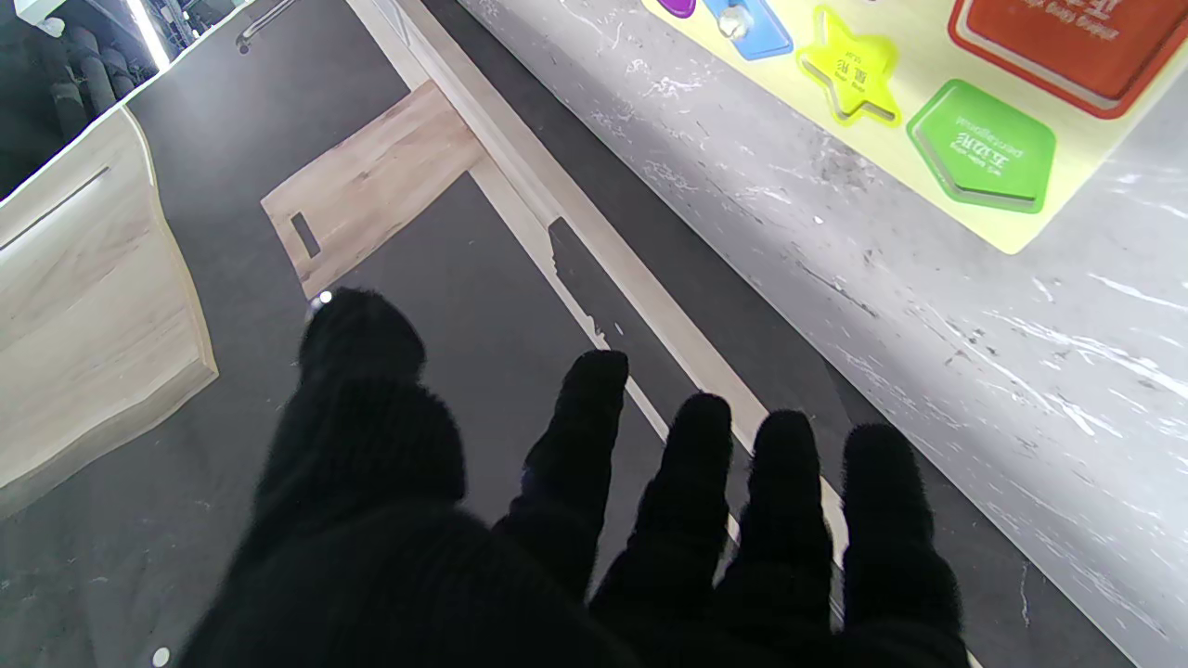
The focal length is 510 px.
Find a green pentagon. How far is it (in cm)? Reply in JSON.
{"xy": [984, 153], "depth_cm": 16.2}
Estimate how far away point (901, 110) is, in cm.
17.9
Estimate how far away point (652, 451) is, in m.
0.518
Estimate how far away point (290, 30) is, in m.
0.811
